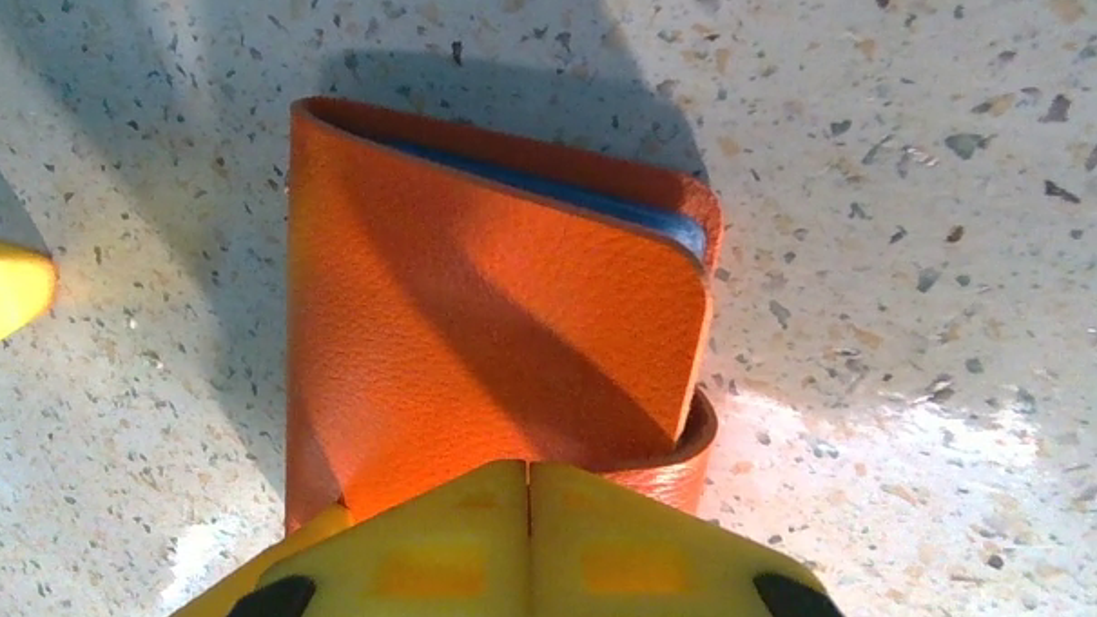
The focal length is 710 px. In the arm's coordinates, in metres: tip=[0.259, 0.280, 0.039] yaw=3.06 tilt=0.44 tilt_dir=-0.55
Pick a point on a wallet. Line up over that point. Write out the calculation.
Wallet: pixel (485, 320)
Spot straight below the gripper: (568, 444)
Gap right in the image ~ -0.013 m
Gap up in the image ~ 0.019 m
Image right, in the arm's axes = (cos(yaw), sin(yaw)) = (cos(3.06), sin(3.06)) = (-0.997, 0.082)
Image up, in the arm's axes = (-sin(yaw), cos(yaw)) = (-0.082, -0.997)
Move = gap right * image right + gap up * image up = -0.013 * (-0.997, 0.082) + 0.019 * (-0.082, -0.997) = (0.011, -0.020) m
Goal = tip + move = (0.259, 0.280) + (0.011, -0.020) = (0.270, 0.260) m
Distance to move = sqrt(0.011**2 + (-0.020)**2) = 0.023 m
Lined up before the move (within 0.02 m)? 0.023 >= 0.02, so no
